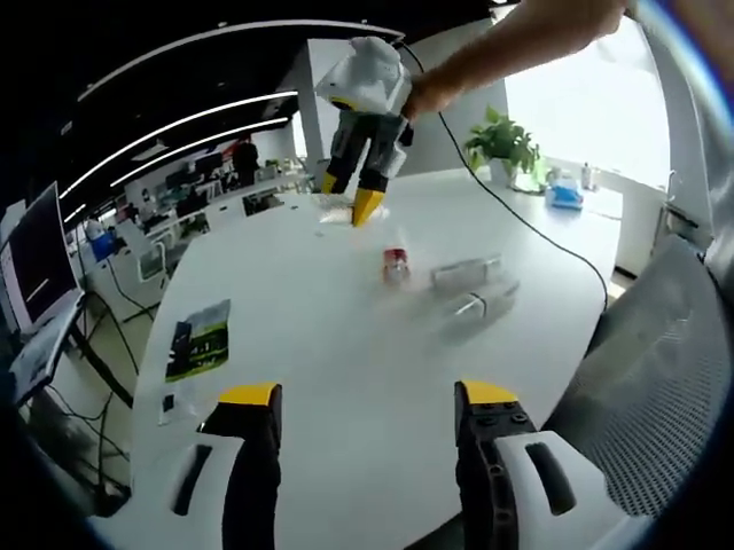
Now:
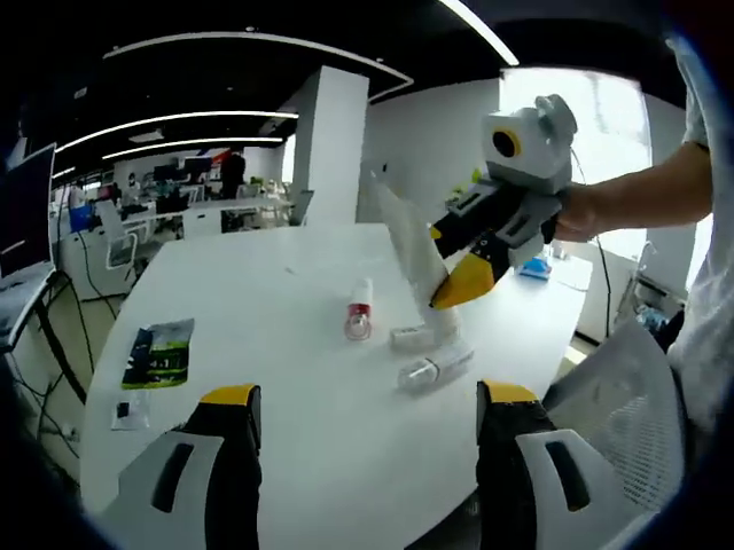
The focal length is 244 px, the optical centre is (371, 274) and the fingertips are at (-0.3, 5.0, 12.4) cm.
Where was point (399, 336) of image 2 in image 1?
[440, 275]
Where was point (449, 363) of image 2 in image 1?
[495, 296]
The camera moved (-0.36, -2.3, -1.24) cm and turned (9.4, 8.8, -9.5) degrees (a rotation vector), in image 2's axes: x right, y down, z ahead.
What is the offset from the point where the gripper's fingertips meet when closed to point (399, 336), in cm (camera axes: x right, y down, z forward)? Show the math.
In image 1: (440, 275)
Lens distortion: too large to triangulate
Estimated depth ≈ 33.8 cm
Right of the camera ≈ 4.0 cm
Down from the camera ≈ 8.8 cm
Offset = (right, down, depth) - fingertips = (4.0, 8.8, 33.8) - (-0.3, 5.0, 12.4) = (4.3, 3.8, 21.4) cm
If I closed now, would that point be between the fingertips? no
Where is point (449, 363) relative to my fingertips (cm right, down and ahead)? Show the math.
In image 1: (495, 296)
Lens distortion: too large to triangulate
Estimated depth ≈ 28.6 cm
Right of the camera ≈ 9.9 cm
Down from the camera ≈ 11.4 cm
Offset = (right, down, depth) - fingertips = (9.9, 11.4, 28.6) - (-0.3, 5.0, 12.4) = (10.2, 6.4, 16.2) cm
If I closed now, would that point be between the fingertips? no
